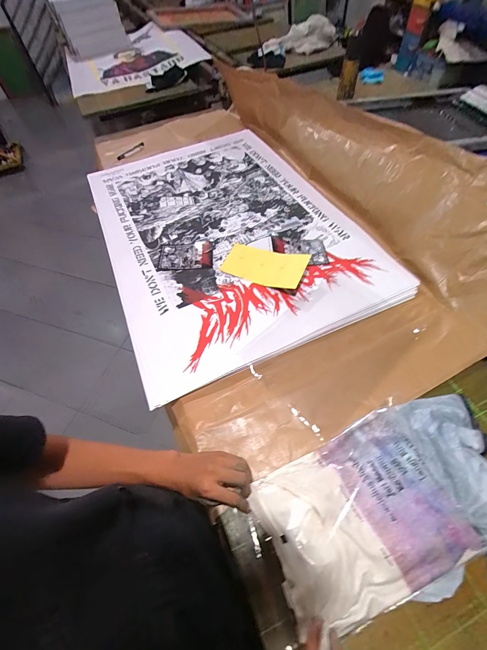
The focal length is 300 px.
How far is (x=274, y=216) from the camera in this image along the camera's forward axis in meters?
0.862

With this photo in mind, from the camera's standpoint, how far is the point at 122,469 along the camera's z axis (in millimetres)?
444

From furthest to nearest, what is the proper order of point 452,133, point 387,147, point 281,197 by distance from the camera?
point 452,133 → point 281,197 → point 387,147

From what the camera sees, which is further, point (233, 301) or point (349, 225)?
point (349, 225)

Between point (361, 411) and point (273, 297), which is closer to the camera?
point (361, 411)

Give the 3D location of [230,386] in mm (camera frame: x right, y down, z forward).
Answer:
(-27, 124, 601)

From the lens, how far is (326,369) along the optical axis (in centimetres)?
60.3

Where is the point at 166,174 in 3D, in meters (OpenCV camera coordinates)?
(-0.262, -0.508, 1.004)

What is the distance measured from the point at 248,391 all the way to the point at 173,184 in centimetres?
74.5

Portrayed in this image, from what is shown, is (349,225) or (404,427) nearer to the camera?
(404,427)

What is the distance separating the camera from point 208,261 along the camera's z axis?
784mm

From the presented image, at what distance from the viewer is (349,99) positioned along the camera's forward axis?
3.934 ft

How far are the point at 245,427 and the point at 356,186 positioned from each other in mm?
719

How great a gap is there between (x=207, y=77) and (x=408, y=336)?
1533 millimetres

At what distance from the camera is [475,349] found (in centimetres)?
60.5

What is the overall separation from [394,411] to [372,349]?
0.461ft

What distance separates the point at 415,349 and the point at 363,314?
12.7 cm

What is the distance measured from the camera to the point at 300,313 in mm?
673

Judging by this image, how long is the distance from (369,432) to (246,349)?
0.902 feet

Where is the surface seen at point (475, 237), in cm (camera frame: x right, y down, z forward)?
(49.8, -18.8, 63.6)

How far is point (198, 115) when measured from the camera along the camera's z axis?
4.152 ft

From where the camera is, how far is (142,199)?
93.8 cm

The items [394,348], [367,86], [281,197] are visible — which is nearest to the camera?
[394,348]
